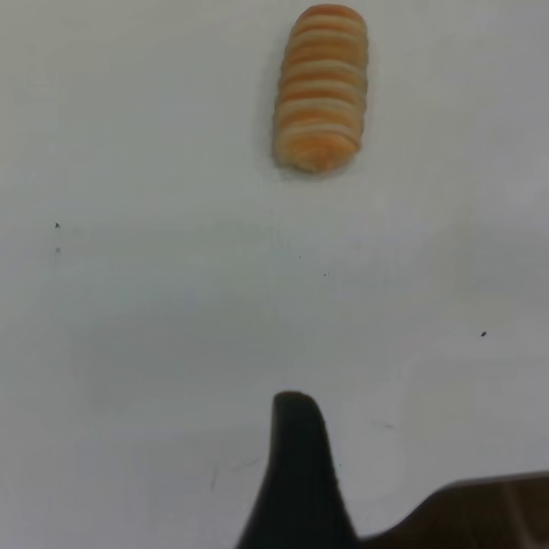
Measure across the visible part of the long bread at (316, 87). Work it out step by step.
Actual size ≈ 6.4 cm
Edges: (279, 82), (366, 95)
Apparent size = √((366 − 279)² + (95 − 82)²) = 88 px
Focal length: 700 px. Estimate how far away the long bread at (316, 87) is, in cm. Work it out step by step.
Depth = focal length × actual size ÷ apparent size = 700 × 6.4 ÷ 88 = 50.9 cm
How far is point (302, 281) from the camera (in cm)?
47.6
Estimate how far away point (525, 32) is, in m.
0.570
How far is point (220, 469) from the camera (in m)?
0.420
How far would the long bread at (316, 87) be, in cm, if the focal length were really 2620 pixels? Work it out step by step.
Depth = focal length × actual size ÷ apparent size = 2620 × 6.4 ÷ 88 = 190.5 cm
